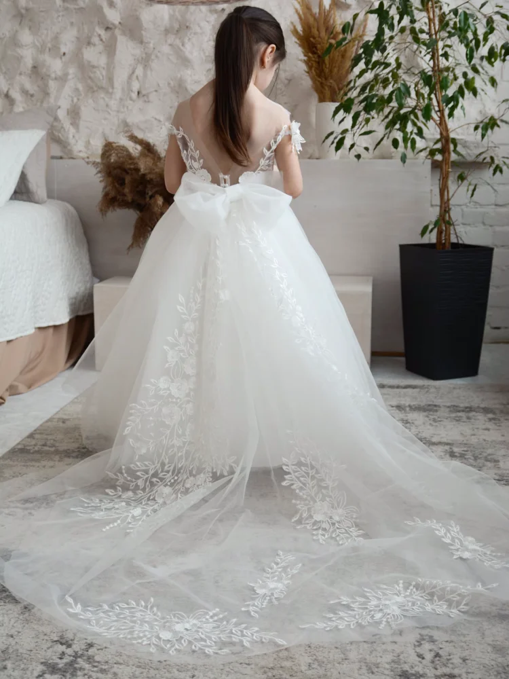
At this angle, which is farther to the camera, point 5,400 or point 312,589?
point 5,400

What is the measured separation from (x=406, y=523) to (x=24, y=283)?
71.1 inches

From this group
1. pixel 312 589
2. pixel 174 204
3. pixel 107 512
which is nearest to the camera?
pixel 312 589

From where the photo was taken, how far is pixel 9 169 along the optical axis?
2.85 metres

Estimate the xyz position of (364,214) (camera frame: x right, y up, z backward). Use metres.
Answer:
(0.52, 0.59, -3.33)

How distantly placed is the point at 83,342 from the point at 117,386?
1.38 m

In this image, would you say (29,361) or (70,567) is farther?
(29,361)

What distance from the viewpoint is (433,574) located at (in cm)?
142

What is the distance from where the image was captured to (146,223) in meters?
3.21

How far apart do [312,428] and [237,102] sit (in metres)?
0.87

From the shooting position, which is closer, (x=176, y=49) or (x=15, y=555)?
(x=15, y=555)

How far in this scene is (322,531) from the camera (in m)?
1.61

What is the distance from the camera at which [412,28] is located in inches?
108

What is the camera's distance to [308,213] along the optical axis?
335 centimetres

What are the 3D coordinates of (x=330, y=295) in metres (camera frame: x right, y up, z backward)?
(0.22, 0.13, -2.04)

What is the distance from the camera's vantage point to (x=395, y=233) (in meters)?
3.34

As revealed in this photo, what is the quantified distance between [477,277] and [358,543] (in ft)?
5.60

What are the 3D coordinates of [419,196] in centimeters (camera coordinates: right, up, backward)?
(77, 66, -328)

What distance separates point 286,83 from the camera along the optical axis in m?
3.37

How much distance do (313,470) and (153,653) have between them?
0.69 metres

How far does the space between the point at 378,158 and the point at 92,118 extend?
141 cm

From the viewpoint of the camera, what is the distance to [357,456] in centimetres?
176

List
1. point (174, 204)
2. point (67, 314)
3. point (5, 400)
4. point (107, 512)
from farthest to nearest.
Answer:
point (67, 314) → point (5, 400) → point (174, 204) → point (107, 512)
